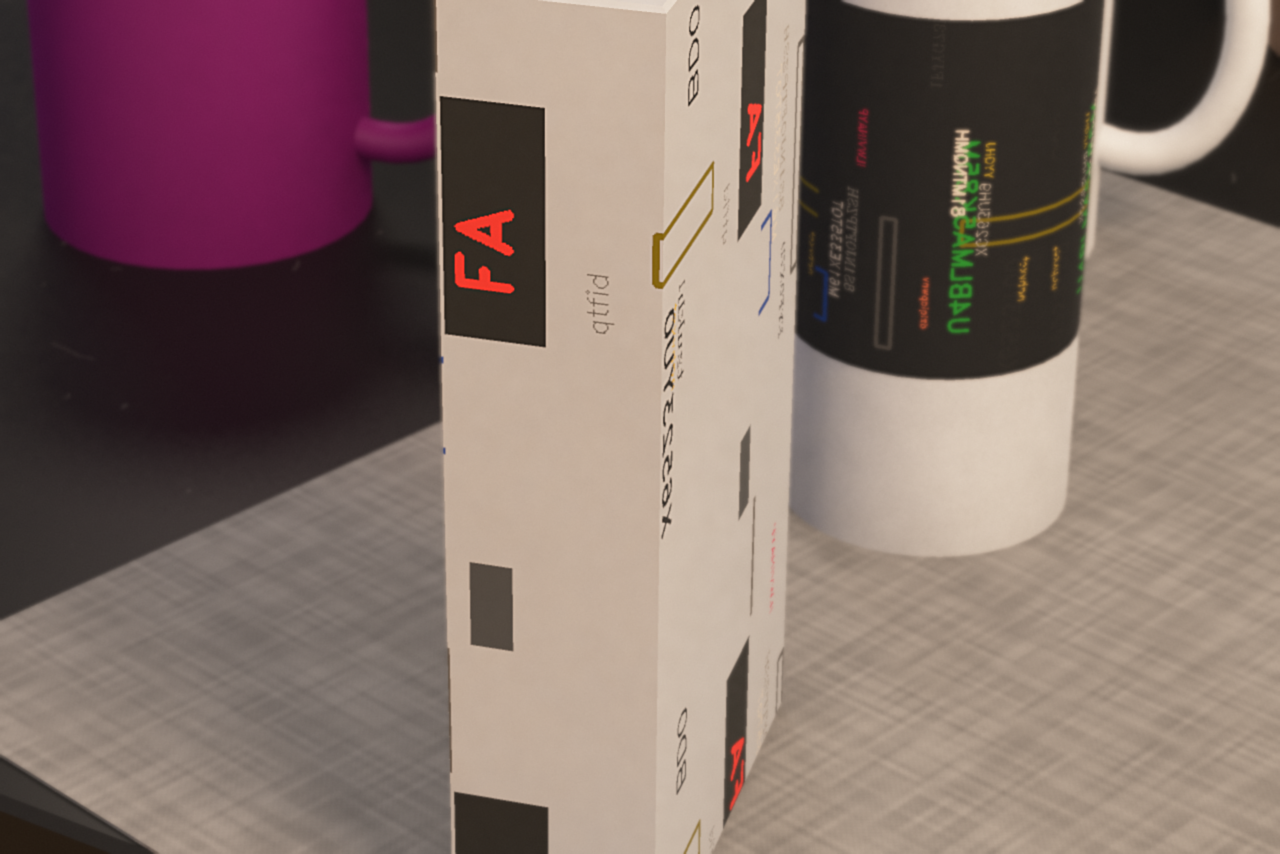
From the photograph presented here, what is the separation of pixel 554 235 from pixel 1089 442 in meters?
0.26

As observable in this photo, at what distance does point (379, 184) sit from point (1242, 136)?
0.23m

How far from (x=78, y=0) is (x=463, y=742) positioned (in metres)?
0.30

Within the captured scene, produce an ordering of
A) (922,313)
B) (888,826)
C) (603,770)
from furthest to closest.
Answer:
(922,313)
(888,826)
(603,770)

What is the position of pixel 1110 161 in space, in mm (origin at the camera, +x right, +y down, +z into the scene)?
(113, -64, 784)

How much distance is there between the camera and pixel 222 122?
2.521 ft

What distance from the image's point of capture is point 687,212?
0.48 meters

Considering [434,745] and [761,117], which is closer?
[761,117]

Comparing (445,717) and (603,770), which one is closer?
(603,770)

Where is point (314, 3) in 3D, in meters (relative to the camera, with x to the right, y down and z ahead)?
(-0.077, -0.100, 0.769)

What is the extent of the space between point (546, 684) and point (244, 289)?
0.927ft

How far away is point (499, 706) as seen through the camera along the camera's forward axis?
518 mm

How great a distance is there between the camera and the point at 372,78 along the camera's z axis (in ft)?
2.94

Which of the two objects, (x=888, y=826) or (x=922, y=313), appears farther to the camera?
(x=922, y=313)

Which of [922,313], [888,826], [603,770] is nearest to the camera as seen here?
[603,770]

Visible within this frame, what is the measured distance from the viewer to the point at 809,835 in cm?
57.3

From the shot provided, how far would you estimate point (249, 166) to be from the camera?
77.6 cm

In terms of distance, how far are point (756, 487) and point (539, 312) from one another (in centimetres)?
8.9

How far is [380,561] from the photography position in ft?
2.16

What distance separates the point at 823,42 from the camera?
62.6cm

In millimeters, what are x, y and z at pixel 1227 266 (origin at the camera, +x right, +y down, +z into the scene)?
(142, -39, 790)

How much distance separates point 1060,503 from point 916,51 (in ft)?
0.37

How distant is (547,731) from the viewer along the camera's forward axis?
51.8 cm
